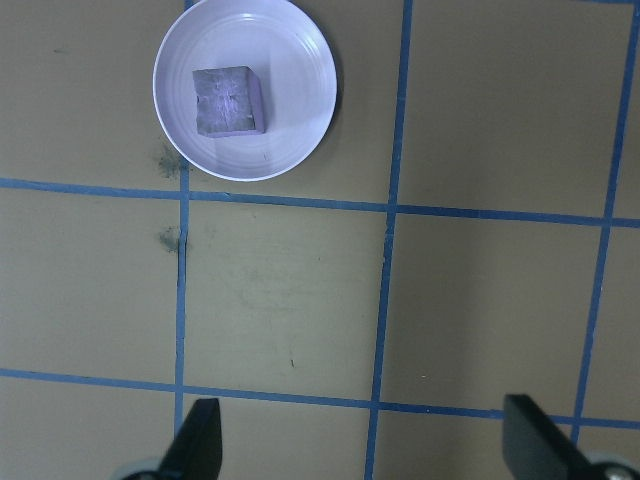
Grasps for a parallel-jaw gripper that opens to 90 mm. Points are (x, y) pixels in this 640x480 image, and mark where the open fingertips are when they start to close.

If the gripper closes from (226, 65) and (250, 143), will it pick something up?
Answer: Yes

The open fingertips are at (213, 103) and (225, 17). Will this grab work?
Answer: No

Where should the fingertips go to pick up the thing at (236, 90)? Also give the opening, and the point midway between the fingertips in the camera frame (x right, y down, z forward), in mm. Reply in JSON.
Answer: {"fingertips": [[195, 108], [268, 101]], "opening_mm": 78, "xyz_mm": [-100, -140, 492]}

